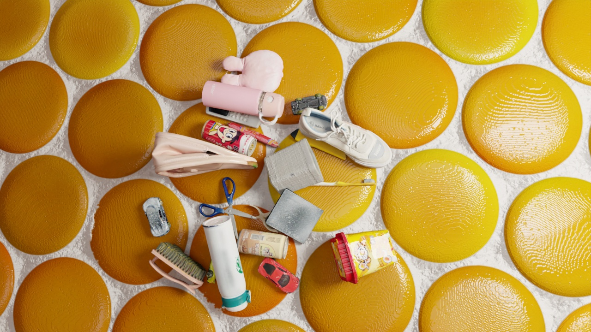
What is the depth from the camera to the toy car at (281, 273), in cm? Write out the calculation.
Edges: (261, 262), (296, 289)
Real span across the view ≈ 10.7 cm
Apparent span = √((296 − 261)² + (289 − 262)²) = 44 px
Focal length ≈ 420 px
Distance = focal length × real span / apparent span = 420 × 10.7 / 44 = 102.1 cm
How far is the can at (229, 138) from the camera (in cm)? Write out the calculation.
Edges: (202, 128), (255, 148)
Real span across the view ≈ 14.3 cm
Apparent span = √((255 − 202)² + (148 − 128)²) = 57 px
Distance = focal length × real span / apparent span = 420 × 14.3 / 57 = 105.4 cm
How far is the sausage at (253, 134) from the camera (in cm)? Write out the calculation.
Edges: (228, 123), (278, 145)
Real span across the view ≈ 14.1 cm
Apparent span = √((278 − 228)² + (145 − 123)²) = 55 px
Distance = focal length × real span / apparent span = 420 × 14.1 / 55 = 107.7 cm
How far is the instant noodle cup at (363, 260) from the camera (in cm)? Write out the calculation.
Edges: (335, 261), (392, 244)
Real span across the view ≈ 13.5 cm
Apparent span = √((392 − 335)² + (261 − 244)²) = 59 px
Distance = focal length × real span / apparent span = 420 × 13.5 / 59 = 96.1 cm
